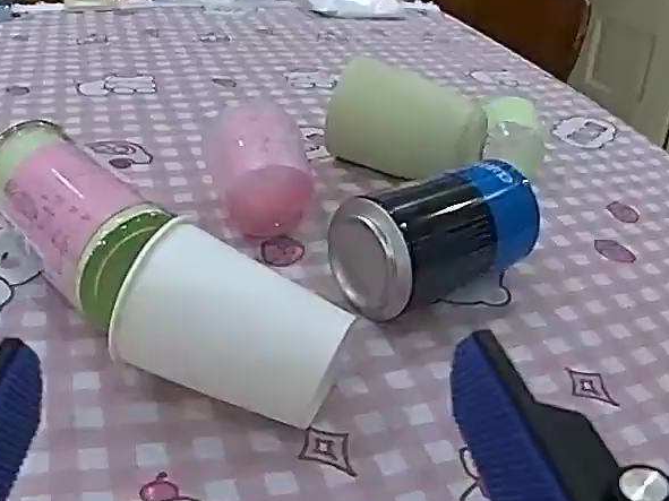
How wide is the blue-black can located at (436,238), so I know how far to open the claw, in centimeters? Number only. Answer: 6.2
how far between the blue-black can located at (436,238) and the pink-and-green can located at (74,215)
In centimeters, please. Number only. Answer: 17.6
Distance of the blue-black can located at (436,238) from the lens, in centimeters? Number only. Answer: 33.5
